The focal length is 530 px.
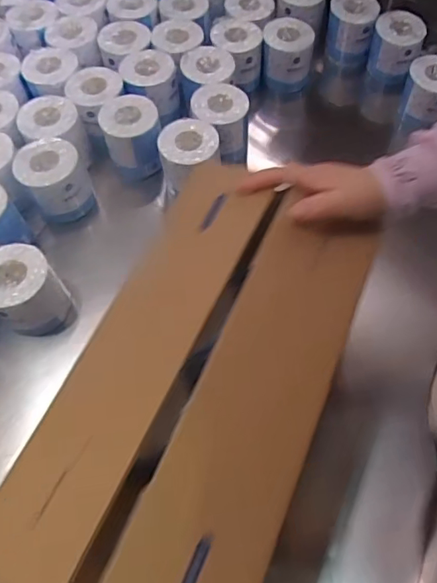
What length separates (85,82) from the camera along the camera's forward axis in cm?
98.1

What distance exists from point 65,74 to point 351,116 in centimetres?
64.3

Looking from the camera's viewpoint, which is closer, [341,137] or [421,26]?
[421,26]

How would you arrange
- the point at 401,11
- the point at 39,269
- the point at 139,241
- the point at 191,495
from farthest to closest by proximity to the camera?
the point at 401,11 → the point at 139,241 → the point at 39,269 → the point at 191,495

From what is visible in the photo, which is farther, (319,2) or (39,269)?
(319,2)

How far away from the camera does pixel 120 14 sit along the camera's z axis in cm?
108.1

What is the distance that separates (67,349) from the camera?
845mm

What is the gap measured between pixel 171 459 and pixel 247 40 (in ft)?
2.94

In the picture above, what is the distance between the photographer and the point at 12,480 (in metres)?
0.42

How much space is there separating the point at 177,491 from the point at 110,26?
969 mm

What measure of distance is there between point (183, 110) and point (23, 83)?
0.30 m

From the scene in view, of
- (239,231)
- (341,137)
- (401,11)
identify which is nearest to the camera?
(239,231)

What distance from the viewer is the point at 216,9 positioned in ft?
3.63

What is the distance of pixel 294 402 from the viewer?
0.45 m

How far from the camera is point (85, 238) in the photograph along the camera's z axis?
3.110ft

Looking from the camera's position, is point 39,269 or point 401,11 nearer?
point 39,269

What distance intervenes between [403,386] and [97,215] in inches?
28.50

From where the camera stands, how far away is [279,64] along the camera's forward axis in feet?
3.45

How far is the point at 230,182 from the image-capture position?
52.7 centimetres

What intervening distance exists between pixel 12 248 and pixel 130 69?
1.385ft

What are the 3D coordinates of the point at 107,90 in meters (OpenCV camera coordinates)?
(-0.199, -0.366, 0.962)

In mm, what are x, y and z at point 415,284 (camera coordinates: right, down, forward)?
(525, -20, 1359)

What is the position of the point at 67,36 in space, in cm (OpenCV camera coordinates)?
(-29.6, -50.9, 105.3)
